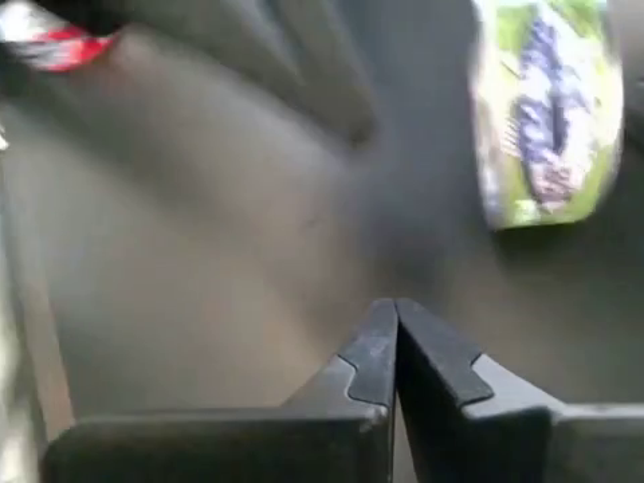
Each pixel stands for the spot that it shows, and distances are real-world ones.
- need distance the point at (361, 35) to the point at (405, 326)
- about 22.4 centimeters
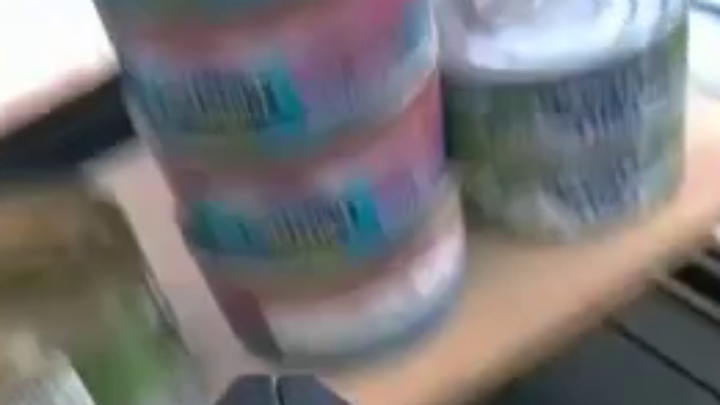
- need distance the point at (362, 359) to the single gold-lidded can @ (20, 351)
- about 10.3 centimeters
